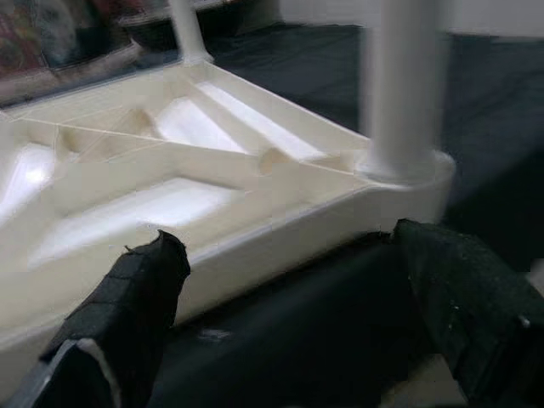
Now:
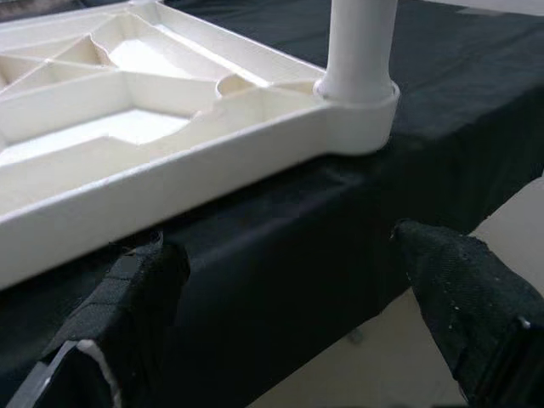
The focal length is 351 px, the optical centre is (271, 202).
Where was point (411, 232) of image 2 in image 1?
on the gripper
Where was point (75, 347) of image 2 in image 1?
on the gripper
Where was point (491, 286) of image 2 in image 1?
on the gripper
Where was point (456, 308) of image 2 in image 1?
on the gripper
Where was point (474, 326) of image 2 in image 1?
on the gripper
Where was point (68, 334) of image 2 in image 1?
on the gripper
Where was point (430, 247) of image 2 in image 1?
on the gripper
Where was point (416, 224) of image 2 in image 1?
on the gripper
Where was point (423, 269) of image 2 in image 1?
on the gripper
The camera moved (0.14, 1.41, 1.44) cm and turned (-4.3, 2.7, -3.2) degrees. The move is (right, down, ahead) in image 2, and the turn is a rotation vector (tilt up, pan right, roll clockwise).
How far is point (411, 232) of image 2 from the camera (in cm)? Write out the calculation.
Same point in image 1: it moves with the camera, so can't triangulate
Depth: about 9.8 cm
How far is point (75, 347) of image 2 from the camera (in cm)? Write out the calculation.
Same point in image 1: it moves with the camera, so can't triangulate
Depth: about 5.9 cm
